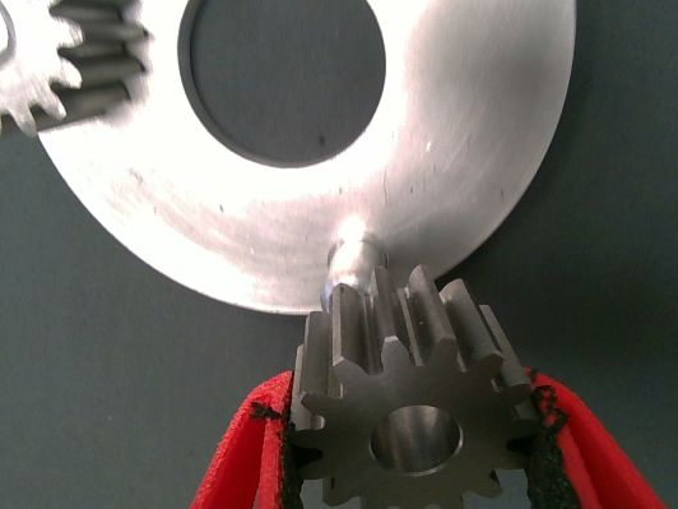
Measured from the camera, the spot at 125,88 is 0.124 m away.
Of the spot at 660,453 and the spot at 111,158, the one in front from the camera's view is the spot at 111,158.
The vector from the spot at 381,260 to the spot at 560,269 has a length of 0.056 m.
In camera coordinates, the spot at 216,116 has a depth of 0.133 m.
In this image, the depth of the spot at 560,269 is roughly 0.142 m.
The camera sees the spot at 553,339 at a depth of 0.152 m.
